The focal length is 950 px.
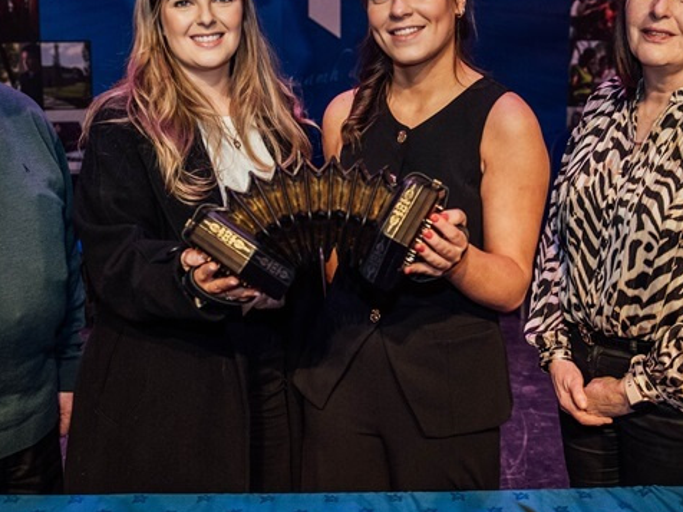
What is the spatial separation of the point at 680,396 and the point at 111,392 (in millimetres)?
1235

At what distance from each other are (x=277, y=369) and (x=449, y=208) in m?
0.54

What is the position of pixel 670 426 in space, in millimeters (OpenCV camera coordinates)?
(733, 379, 2174)

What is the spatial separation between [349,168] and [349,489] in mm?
718

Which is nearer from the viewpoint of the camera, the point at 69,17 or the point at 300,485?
the point at 300,485

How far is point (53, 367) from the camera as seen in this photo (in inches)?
88.0

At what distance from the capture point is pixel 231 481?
2085 mm

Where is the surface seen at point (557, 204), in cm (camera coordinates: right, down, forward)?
(55, -13, 244)

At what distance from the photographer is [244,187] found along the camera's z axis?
85.7 inches

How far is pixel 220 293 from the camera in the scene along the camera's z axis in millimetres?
1852

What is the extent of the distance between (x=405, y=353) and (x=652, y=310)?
0.56m

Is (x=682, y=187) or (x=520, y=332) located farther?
(x=520, y=332)

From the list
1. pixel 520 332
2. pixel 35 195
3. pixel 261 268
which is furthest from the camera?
pixel 520 332

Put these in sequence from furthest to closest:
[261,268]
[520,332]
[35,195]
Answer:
[520,332]
[35,195]
[261,268]

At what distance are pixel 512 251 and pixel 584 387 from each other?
401mm

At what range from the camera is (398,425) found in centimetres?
212

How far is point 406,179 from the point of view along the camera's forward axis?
1.83 meters

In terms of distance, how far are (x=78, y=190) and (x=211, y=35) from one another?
47cm

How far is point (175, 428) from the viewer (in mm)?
2068

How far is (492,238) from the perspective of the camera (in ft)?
6.94

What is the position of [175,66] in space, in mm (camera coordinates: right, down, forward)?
(-388, -443, 2179)

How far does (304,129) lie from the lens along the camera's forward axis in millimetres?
2410
